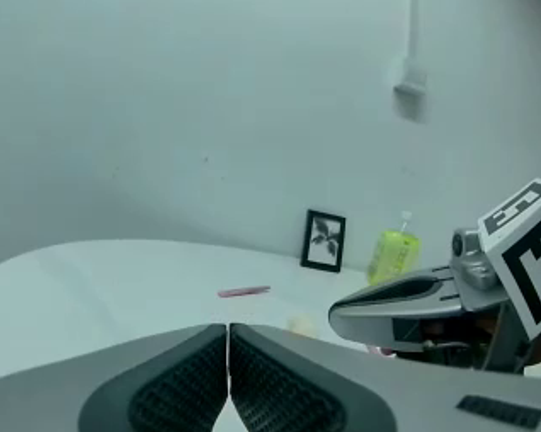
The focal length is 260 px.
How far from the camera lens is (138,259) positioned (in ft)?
1.57

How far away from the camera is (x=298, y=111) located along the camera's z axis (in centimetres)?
67.8

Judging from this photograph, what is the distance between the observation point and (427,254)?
82.5 centimetres

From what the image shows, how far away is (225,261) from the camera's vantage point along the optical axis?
0.60m

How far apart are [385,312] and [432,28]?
3.187 feet

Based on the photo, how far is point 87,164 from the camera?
0.62 metres

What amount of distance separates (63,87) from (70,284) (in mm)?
624

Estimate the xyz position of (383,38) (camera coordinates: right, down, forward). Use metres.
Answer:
(0.362, -0.528, 0.669)

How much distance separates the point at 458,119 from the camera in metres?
0.76

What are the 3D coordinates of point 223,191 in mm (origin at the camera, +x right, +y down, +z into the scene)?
(-127, -67, 691)

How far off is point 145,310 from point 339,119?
66.2 centimetres

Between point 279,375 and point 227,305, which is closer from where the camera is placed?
point 279,375

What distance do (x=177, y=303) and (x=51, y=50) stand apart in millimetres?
844

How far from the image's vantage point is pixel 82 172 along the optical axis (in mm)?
621

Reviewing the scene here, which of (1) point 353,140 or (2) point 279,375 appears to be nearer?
(2) point 279,375

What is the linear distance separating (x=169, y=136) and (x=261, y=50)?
1.152 ft

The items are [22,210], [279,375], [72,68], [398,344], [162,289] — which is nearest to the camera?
[279,375]

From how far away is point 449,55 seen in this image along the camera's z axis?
710mm

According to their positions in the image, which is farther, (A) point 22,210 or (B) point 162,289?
(A) point 22,210

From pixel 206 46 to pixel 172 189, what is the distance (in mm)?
412

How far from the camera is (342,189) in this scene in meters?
0.74

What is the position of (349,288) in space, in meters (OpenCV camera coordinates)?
(0.197, 0.178, 0.631)

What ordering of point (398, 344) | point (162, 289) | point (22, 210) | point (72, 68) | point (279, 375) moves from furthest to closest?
point (22, 210), point (72, 68), point (162, 289), point (398, 344), point (279, 375)
